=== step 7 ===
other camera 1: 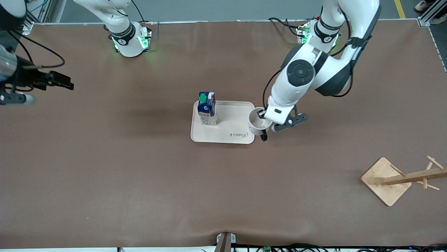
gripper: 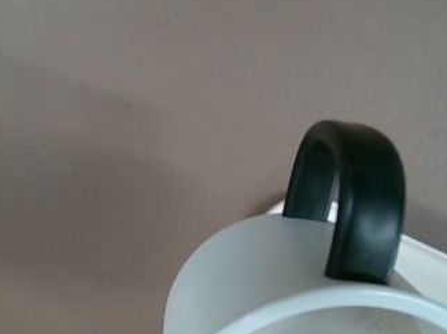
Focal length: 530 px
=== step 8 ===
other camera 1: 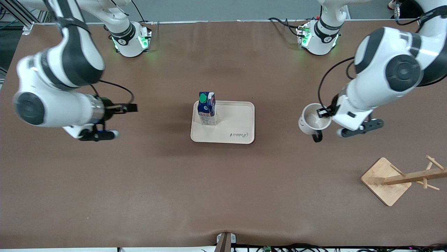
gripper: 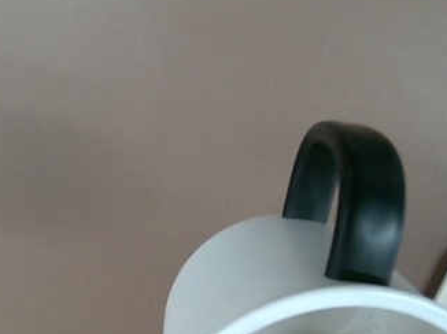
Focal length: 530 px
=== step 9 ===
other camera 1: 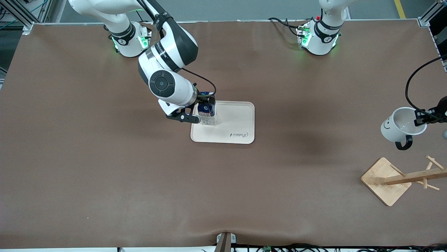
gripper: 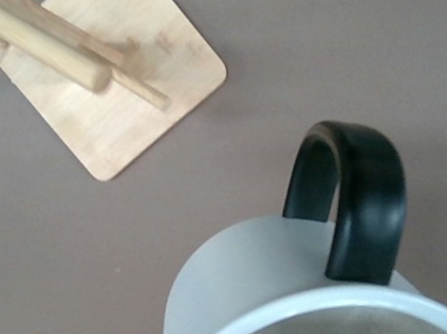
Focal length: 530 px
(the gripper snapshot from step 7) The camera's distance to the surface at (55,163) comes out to 336 mm.
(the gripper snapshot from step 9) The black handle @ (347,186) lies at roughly 123 mm from the camera.
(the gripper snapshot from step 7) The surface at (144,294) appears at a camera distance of 351 mm.
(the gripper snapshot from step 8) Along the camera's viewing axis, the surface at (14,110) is 444 mm out.
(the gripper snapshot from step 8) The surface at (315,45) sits 436 mm from the camera.
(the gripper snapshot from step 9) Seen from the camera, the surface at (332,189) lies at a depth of 168 mm.
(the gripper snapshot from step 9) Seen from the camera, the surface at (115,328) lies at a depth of 526 mm.
